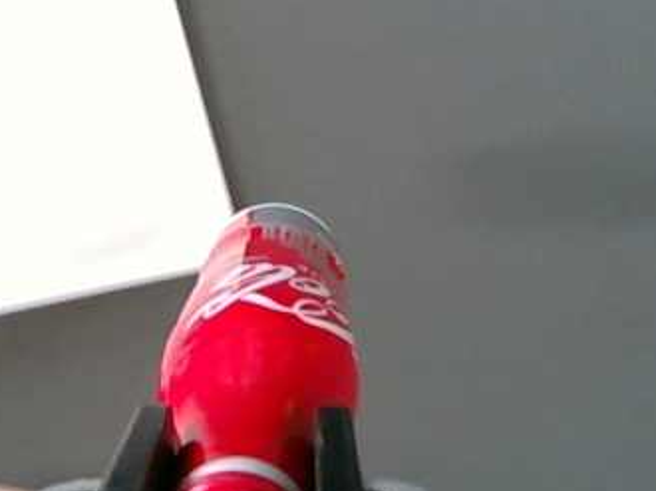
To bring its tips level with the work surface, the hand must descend 32.4 cm.
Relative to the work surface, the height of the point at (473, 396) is 0.0 cm.
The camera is 45.8 cm above the work surface.
